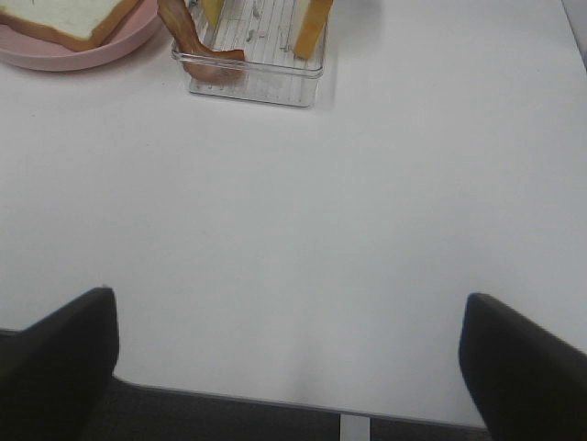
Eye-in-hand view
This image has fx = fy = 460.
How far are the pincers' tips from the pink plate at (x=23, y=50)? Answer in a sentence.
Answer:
That's about 44.0 cm.
